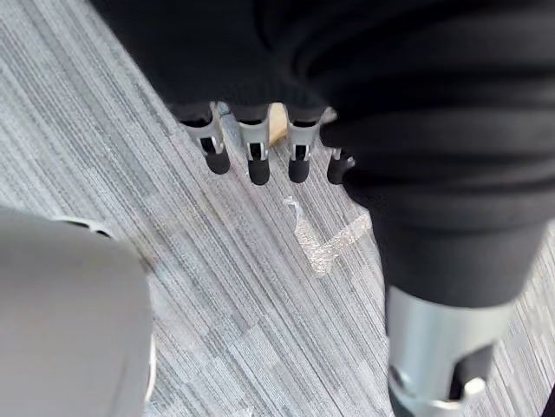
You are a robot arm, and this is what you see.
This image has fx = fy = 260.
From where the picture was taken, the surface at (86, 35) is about 47 centimetres away.
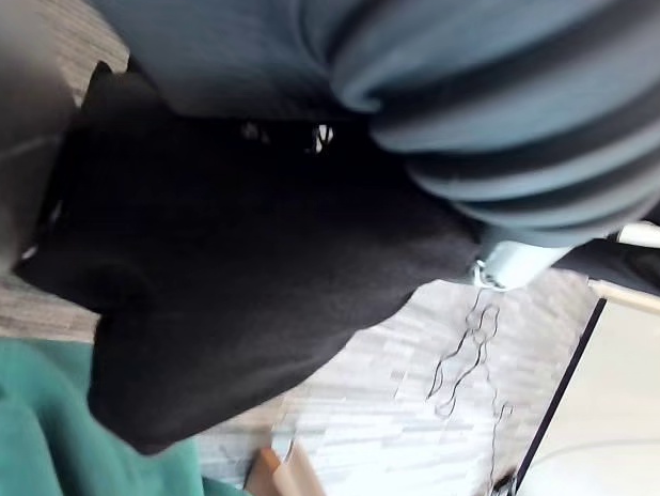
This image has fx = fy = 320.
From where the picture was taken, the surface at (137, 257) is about 8 centimetres away.
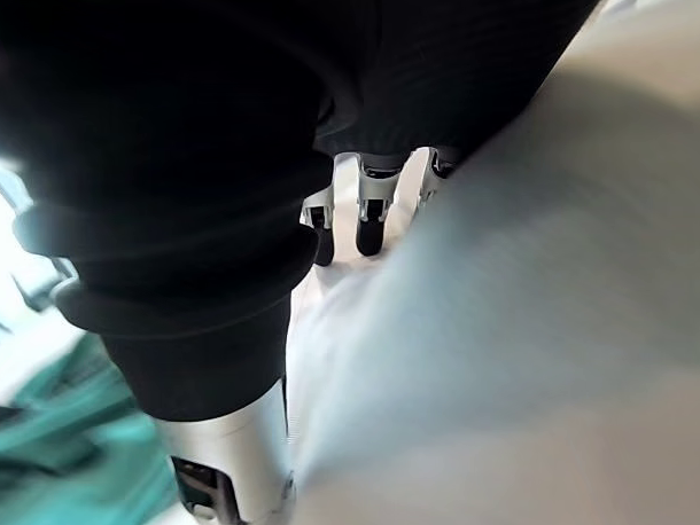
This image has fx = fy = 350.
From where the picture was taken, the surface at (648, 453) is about 8 centimetres away.
